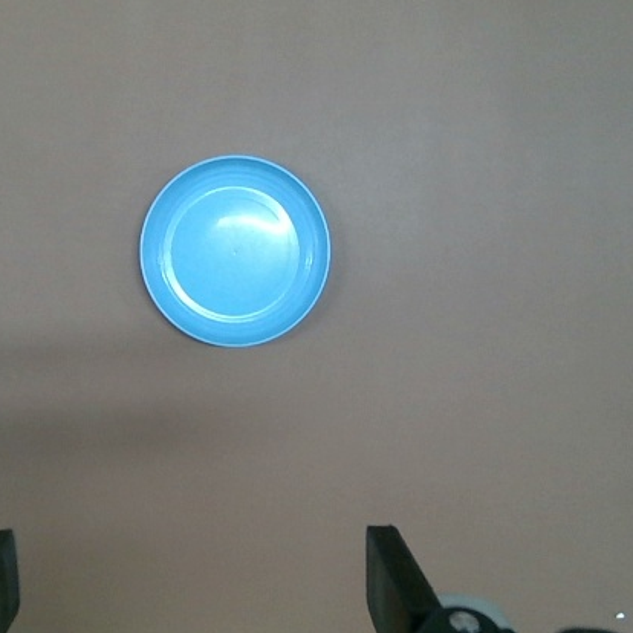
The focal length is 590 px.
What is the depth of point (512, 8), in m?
0.604
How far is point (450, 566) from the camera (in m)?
0.676
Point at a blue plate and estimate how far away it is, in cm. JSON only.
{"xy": [234, 234], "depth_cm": 62.9}
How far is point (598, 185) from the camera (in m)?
0.624
